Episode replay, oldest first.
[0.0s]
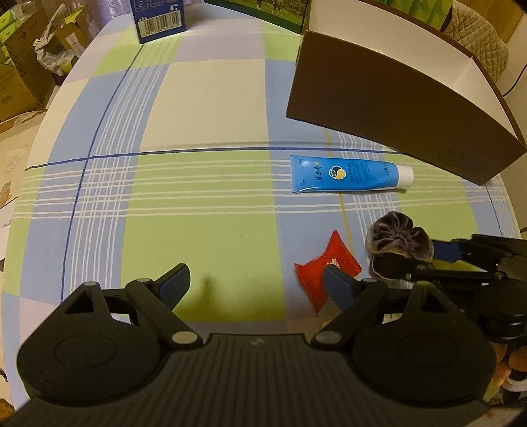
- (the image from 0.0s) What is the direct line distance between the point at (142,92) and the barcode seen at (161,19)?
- 17.3 centimetres
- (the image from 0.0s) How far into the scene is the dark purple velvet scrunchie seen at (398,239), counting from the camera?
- 19.3 centimetres
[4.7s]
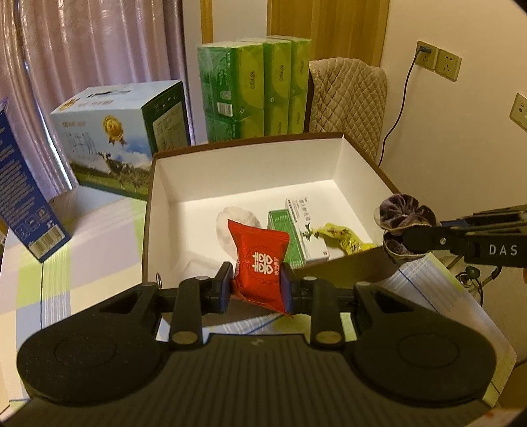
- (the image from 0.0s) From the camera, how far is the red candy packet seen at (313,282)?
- 20.5 centimetres
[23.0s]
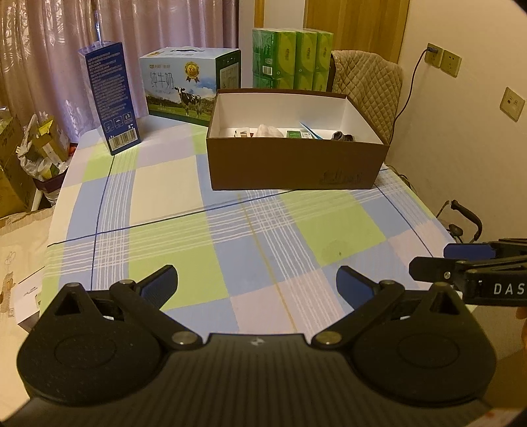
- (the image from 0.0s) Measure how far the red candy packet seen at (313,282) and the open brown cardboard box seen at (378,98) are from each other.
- 19.7 centimetres
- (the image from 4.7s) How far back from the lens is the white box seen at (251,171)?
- 43.9 centimetres
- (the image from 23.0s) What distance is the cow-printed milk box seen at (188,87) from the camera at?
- 57.7 centimetres
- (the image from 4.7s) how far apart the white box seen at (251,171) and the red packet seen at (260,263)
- 31.3 centimetres
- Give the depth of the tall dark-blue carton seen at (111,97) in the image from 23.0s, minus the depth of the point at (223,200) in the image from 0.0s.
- 22.1 centimetres
